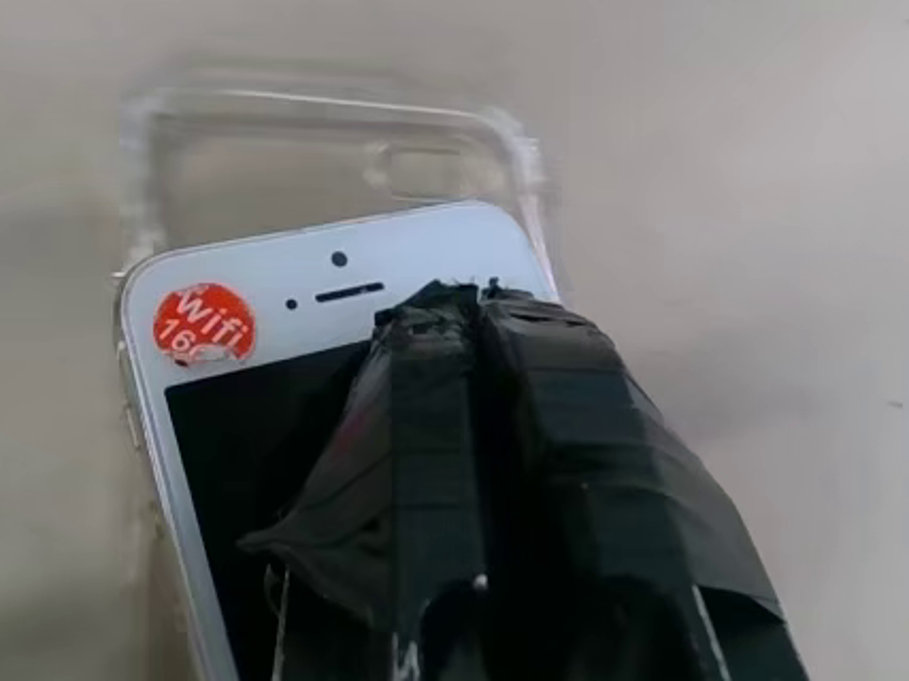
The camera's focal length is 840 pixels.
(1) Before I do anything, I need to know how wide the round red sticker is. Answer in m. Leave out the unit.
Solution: 0.011
